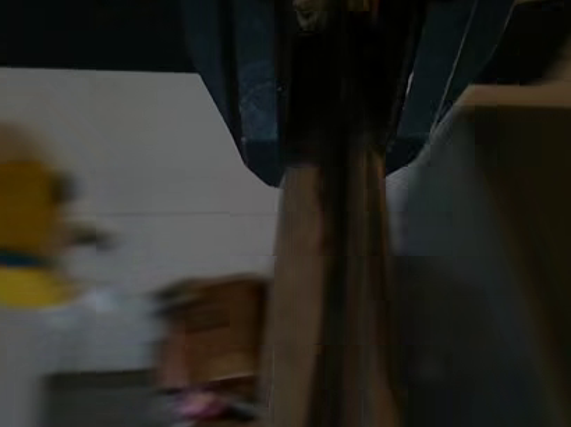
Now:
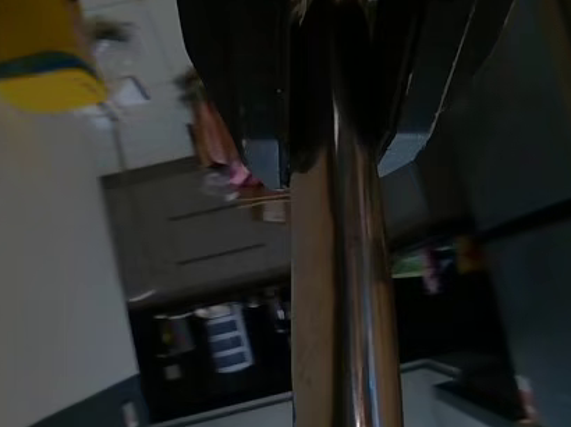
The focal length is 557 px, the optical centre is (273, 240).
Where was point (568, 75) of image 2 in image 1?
[549, 376]
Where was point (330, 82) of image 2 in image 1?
moved
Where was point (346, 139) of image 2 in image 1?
moved
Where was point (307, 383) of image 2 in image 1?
on the gripper
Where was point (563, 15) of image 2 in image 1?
[542, 312]
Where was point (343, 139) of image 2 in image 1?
moved
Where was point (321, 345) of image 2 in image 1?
on the gripper
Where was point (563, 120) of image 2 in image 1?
[543, 424]
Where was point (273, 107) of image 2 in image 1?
on the gripper
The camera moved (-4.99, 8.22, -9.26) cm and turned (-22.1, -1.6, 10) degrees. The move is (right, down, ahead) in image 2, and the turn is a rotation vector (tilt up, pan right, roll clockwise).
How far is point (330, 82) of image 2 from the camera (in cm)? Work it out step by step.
Same point in image 1: it moved, so can't triangulate
Depth by eye ≈ 8.6 cm
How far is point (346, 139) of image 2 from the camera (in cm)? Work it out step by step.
Same point in image 1: it moved, so can't triangulate
Depth by eye ≈ 8.4 cm
